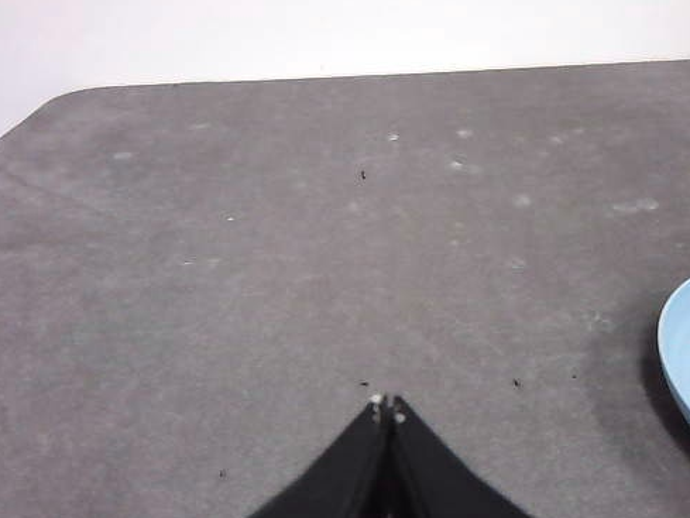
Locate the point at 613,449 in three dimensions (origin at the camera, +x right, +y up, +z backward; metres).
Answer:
(0.113, -0.081, -0.262)

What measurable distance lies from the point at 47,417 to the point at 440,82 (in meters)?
0.555

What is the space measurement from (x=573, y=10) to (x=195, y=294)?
0.573m

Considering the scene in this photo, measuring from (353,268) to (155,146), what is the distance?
287 millimetres

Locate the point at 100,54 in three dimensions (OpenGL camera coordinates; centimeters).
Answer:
(-27.2, 22.9, -75.4)

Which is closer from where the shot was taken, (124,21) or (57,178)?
(57,178)

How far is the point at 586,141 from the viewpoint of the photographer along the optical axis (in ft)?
1.819

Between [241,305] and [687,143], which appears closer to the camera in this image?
[241,305]

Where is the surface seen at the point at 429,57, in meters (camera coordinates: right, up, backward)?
(0.099, 0.235, -0.753)

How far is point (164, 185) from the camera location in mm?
523

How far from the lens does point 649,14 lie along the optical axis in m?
0.728

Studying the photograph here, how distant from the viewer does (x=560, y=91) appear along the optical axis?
67.7 centimetres

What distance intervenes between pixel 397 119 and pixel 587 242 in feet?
0.902

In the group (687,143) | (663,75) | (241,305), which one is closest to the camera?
(241,305)

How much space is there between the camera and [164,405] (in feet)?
1.004

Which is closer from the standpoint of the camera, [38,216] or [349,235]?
[349,235]

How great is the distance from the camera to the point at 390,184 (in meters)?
0.504

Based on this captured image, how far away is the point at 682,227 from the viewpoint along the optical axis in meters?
0.418

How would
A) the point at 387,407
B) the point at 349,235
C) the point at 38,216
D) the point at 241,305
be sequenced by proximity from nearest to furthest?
the point at 387,407
the point at 241,305
the point at 349,235
the point at 38,216

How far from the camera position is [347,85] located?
735 mm

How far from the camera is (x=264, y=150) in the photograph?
0.578 meters

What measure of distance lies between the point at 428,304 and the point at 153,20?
1.763 feet

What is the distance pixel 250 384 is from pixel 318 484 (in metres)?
0.227
